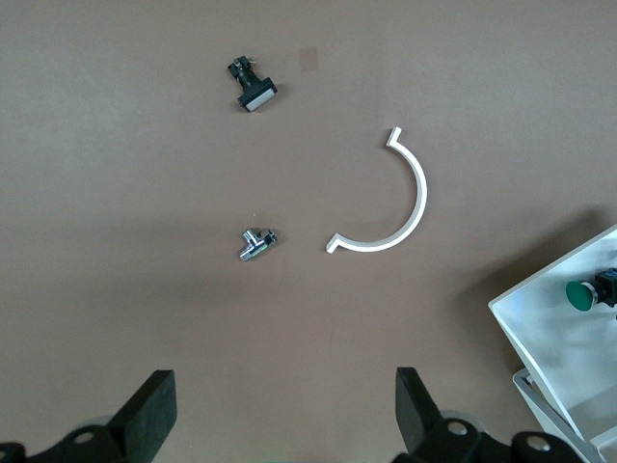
<question>Order point x=434, y=111 and point x=113, y=411 by distance to the camera: which is closest? Answer in a sentence.</question>
<answer>Between point x=434, y=111 and point x=113, y=411, the one closer to the camera is point x=434, y=111.</answer>
<question>Order point x=95, y=115 and point x=392, y=363 by distance to the camera: which is closest? Answer in a sentence.</question>
<answer>Between point x=95, y=115 and point x=392, y=363, the one closer to the camera is point x=95, y=115.</answer>
<question>In three-dimensional space, how far apart are point x=10, y=155 and point x=230, y=354? (Unit: m) Answer in a sentence.</question>
<answer>The direct distance between point x=10, y=155 and point x=230, y=354 works out to 0.427m.</answer>
